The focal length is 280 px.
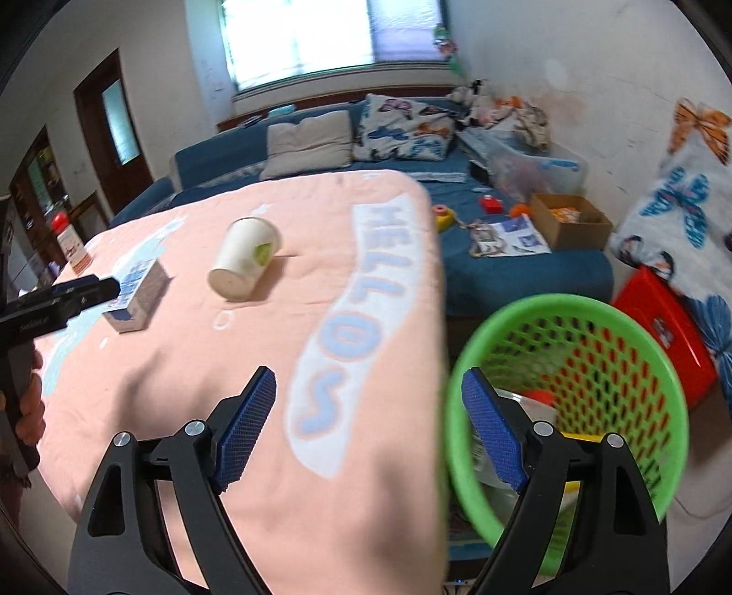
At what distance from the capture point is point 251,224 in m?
0.295

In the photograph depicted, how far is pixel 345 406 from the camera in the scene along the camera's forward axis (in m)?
0.199

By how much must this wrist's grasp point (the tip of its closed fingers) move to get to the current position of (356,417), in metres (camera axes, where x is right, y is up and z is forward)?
(-0.011, -0.052, 0.062)

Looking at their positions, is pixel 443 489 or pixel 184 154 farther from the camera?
pixel 184 154

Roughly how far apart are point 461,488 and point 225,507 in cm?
16.4

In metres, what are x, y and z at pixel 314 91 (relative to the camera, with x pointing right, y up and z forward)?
(-0.482, 1.811, 2.001)

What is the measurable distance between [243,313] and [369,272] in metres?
0.146

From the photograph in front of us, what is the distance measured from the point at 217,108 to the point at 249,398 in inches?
104.83

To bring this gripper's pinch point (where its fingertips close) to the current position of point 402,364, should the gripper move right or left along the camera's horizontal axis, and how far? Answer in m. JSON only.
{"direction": "right", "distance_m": 0.026}

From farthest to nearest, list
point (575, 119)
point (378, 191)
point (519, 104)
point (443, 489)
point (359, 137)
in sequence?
point (359, 137) > point (519, 104) > point (575, 119) > point (378, 191) > point (443, 489)

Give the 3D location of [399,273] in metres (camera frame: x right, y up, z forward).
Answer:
(0.032, 0.023, 0.301)

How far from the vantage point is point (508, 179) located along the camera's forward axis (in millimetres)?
951

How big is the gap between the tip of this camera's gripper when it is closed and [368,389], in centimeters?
8.6

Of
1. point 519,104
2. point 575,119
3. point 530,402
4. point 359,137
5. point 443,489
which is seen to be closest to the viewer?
point 443,489

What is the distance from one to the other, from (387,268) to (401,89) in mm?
2177

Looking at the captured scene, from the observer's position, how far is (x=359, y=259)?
328mm

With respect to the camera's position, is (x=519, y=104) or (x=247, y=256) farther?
(x=519, y=104)

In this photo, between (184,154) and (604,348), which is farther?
(184,154)

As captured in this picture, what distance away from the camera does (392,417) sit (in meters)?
0.189

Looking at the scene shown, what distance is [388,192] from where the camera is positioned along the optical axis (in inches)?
17.96

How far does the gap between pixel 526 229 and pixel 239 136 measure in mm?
1915

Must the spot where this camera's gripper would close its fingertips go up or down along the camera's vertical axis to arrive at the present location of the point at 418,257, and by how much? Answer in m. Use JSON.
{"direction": "up", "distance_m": 0.080}

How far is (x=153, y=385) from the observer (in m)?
0.218

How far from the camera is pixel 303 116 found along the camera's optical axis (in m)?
1.628

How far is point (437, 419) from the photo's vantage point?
7.26 inches

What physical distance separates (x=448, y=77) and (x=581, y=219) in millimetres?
1985

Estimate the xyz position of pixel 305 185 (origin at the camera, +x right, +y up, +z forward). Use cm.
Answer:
(-12.8, 22.0, 52.6)
